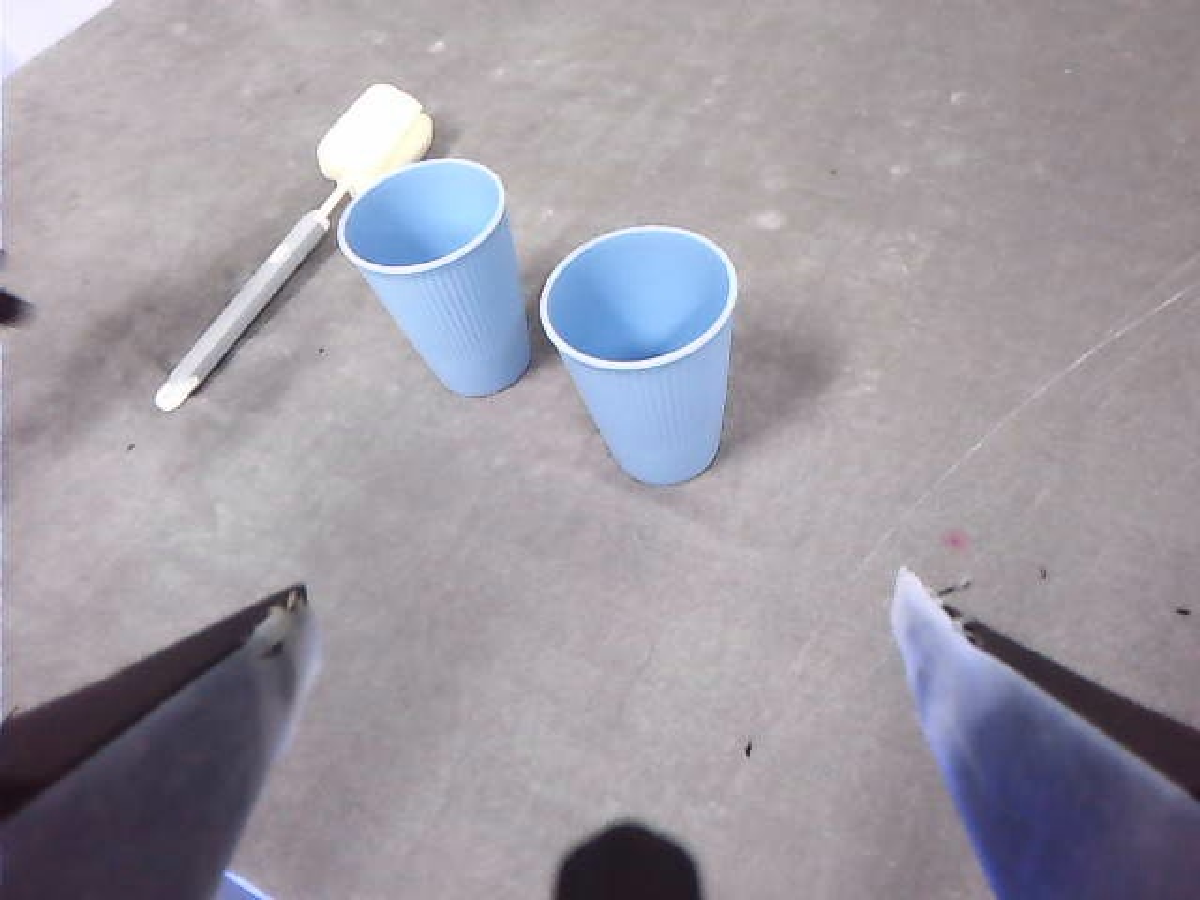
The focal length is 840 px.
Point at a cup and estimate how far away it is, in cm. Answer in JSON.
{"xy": [640, 304], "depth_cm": 39.6}
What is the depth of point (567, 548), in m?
0.41
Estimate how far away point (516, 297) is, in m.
0.43
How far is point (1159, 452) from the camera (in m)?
0.38
